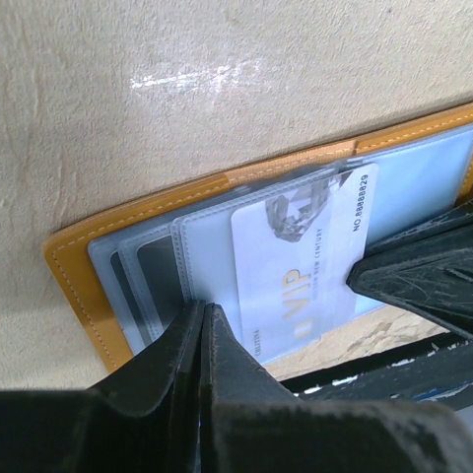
Operator: Taking x to grow rightward, would the offset dx = x_object - x_centre for the card holder at (64, 248) be negative or positive?
Robot: Negative.
Operator: Hit the card holder at (64, 248) sideways toward the farthest side edge of the frame. Which way is that, left or right?
Robot: Right.
